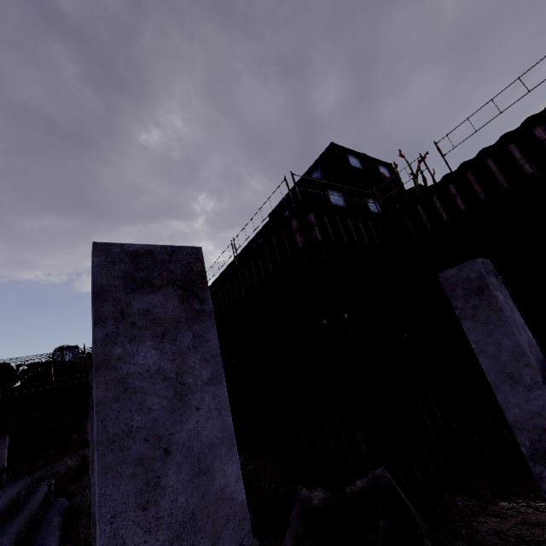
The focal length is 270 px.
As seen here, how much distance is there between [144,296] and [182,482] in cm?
91

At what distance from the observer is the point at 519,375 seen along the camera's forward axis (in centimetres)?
385

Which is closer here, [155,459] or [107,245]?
[155,459]

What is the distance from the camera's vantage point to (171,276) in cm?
161

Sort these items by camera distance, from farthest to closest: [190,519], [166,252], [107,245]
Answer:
[166,252], [107,245], [190,519]

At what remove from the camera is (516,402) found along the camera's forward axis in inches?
153

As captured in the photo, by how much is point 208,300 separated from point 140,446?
0.78 meters

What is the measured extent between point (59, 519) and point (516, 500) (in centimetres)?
1268

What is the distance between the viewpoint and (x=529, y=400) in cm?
377

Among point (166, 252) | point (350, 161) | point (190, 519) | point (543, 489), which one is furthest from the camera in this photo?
point (350, 161)

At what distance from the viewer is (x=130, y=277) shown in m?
1.49

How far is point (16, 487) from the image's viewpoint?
10859mm

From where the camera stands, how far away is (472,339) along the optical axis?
4.32m

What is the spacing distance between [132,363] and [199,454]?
0.54m

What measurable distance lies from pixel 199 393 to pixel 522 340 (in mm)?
4695

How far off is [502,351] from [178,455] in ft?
15.4

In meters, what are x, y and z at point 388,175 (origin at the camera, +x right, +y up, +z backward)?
(6.30, 5.32, -14.88)

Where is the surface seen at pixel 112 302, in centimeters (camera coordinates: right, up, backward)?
(-82, -15, -139)

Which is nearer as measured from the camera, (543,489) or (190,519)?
(190,519)

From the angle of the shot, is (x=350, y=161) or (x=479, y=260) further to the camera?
(x=350, y=161)

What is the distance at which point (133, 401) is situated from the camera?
4.16ft

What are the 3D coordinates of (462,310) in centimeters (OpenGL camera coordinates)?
(308, -60, -443)

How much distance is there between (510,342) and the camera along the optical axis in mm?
3932
